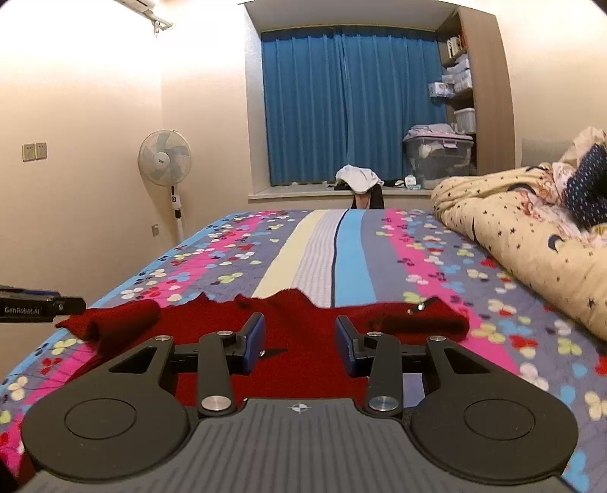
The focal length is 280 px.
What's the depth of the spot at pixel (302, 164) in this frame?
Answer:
266 cm
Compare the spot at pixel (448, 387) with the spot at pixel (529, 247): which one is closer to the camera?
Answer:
the spot at pixel (448, 387)
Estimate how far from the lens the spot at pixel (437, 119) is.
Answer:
234 cm
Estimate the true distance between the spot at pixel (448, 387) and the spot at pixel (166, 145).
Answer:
216 cm
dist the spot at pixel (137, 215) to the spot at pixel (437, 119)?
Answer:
281 cm
